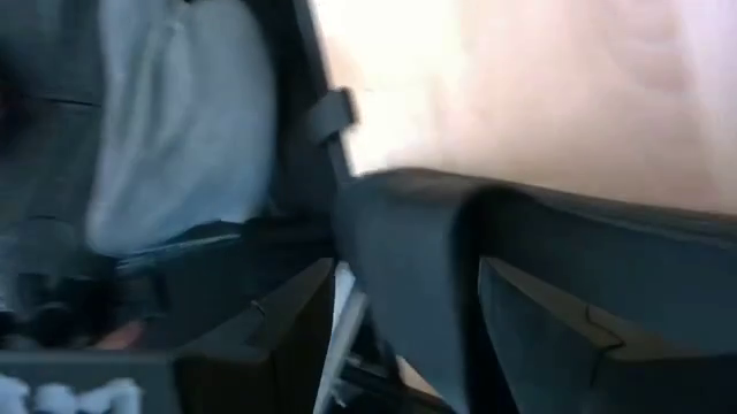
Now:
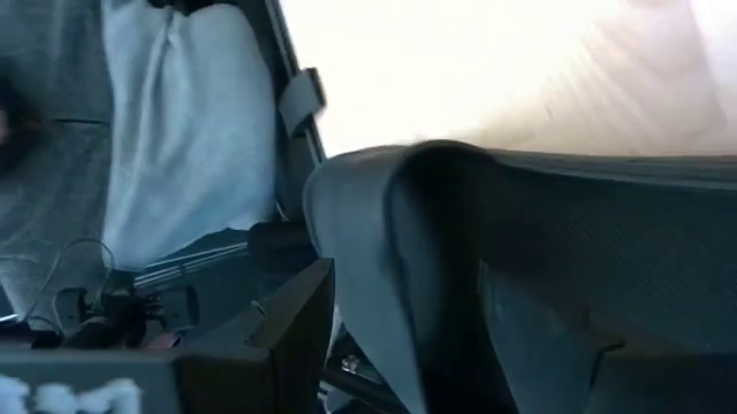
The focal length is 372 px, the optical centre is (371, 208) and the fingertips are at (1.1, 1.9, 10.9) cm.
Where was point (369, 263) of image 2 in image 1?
[425, 279]
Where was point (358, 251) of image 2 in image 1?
[412, 267]
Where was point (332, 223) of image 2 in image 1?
[380, 237]
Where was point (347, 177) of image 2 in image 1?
[405, 203]
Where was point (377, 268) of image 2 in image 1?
[435, 285]
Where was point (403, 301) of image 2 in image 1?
[460, 314]
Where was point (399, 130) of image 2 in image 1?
[424, 146]
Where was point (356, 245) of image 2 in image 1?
[408, 258]
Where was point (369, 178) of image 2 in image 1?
[429, 206]
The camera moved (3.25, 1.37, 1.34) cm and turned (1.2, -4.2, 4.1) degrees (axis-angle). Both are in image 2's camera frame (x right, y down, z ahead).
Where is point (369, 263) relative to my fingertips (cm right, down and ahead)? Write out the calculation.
In image 1: (425, 279)
Lens distortion: small
Without the rotation = (425, 279) rotated by (-1.2, 4.2, -4.1) degrees = (459, 283)
Disparity in x = 459 - 369 = 90 px
Pixels from centre = 459 - 371 = 88 px
Depth = (focal length * move right - pixels from centre * move ahead) / disparity = (372 * 3.25 - 88 * 1.34) / 90 = (1209 - 117.92) / 90 = 1091.08 / 90 = 12.1 cm
Right of the camera = (x - centre x) * depth / focal length = (369 - 371) * 12.1 / 372 = -0.1 cm
Down from the camera = (y - centre y) * depth / focal length = (263 - 208) * 12.1 / 372 = 1.8 cm
Offset = (right, down, depth) - fingertips = (-0.1, 1.8, 12.1) - (1.1, 1.9, 10.9) = (-1.2, -0.1, 1.2) cm
Is that point where the fingertips would close? maybe
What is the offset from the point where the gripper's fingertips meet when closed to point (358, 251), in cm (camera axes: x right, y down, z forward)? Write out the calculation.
In image 1: (412, 267)
Lens distortion: small
Without the rotation = (412, 267) rotated by (-1.2, 4.2, -4.1) degrees = (445, 272)
Disparity in x = 445 - 358 = 87 px
Pixels from centre = 445 - 371 = 74 px
Depth = (focal length * move right - pixels from centre * move ahead) / disparity = (372 * 3.25 - 74 * 1.34) / 87 = (1209 - 99.16) / 87 = 1109.84 / 87 = 12.8 cm
Right of the camera = (x - centre x) * depth / focal length = (358 - 371) * 12.8 / 372 = -0.4 cm
Down from the camera = (y - centre y) * depth / focal length = (251 - 208) * 12.8 / 372 = 1.5 cm
Offset = (right, down, depth) - fingertips = (-0.4, 1.5, 12.8) - (1.1, 1.9, 10.9) = (-1.5, -0.4, 1.9) cm
Is that point where the fingertips would close? no
